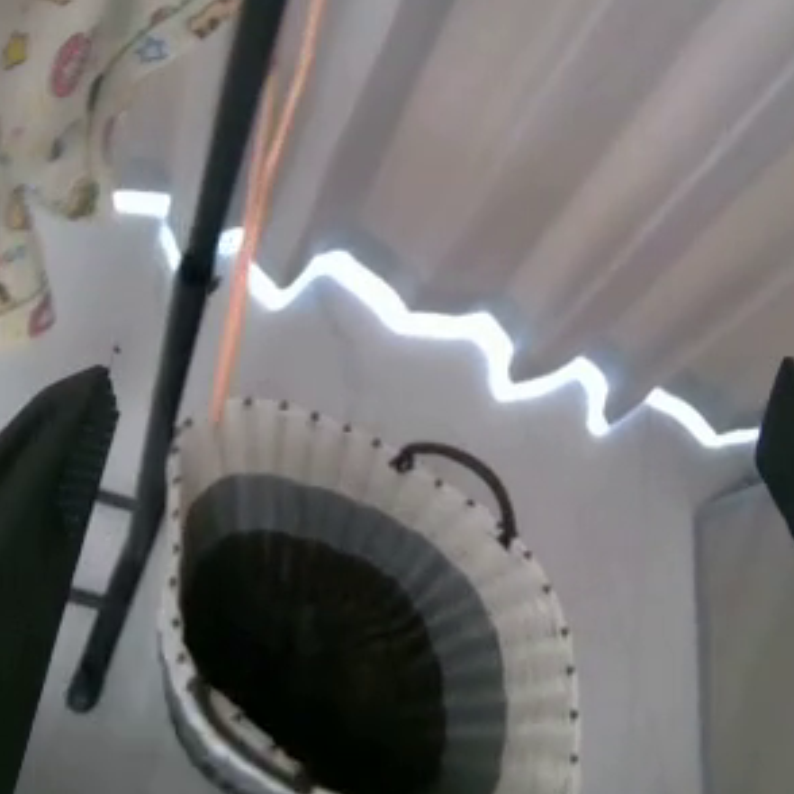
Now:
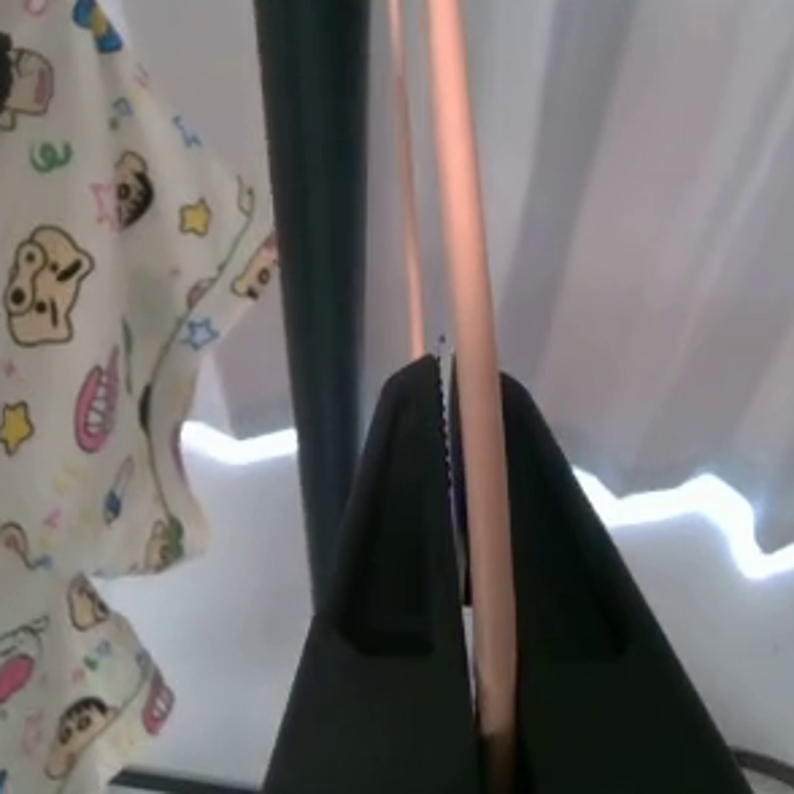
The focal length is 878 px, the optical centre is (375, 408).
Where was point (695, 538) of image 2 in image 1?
[464, 361]
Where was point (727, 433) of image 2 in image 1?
[506, 276]
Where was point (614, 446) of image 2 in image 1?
[415, 268]
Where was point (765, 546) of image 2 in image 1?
[514, 376]
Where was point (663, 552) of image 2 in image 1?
[435, 367]
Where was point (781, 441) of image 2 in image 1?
[544, 293]
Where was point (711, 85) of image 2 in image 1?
out of view
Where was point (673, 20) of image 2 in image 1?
out of view
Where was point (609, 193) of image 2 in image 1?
[454, 45]
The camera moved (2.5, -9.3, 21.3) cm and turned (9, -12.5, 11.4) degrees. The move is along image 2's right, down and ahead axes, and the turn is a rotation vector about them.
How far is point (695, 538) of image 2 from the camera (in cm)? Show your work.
Match in image 1: (464, 361)
Lens distortion: small
Corrected for the turn = (464, 361) rotated by (-9, 12.5, -11.4) degrees = (667, 463)
Disparity in y = 463 - 538 = -75 px
Pixels from centre = 463 - 408 = 55 px
Depth = (focal length * move down - pixels from centre * move ahead) / disparity = (878 * (-9.3) - 55 * 21.3) / (-75) = (-8165.4 - 1171.5) / (-75) = -9336.9 / (-75) = 124.5 cm
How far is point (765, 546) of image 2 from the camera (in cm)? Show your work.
Match in image 1: (514, 376)
Lens distortion: small
Corrected for the turn = (514, 376) rotated by (-9, 12.5, -11.4) degrees = (725, 468)
Disparity in y = 468 - 546 = -78 px
Pixels from centre = 468 - 408 = 60 px
Depth = (focal length * move down - pixels from centre * move ahead) / disparity = (878 * (-9.3) - 60 * 21.3) / (-78) = (-8165.4 - 1278) / (-78) = -9443.4 / (-78) = 121.1 cm
